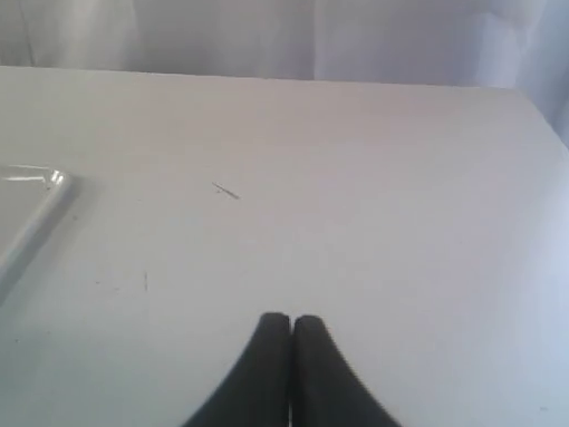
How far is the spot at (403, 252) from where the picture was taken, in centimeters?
Depth: 42.6 centimeters.

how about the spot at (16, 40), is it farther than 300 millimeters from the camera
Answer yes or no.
Yes

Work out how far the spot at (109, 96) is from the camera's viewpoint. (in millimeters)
It's roughly 688 millimeters from the lens.

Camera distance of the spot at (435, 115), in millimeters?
The depth is 625 millimeters.

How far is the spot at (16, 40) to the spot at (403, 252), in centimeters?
roughly 65.2 centimeters

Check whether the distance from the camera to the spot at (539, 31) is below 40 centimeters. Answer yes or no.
No

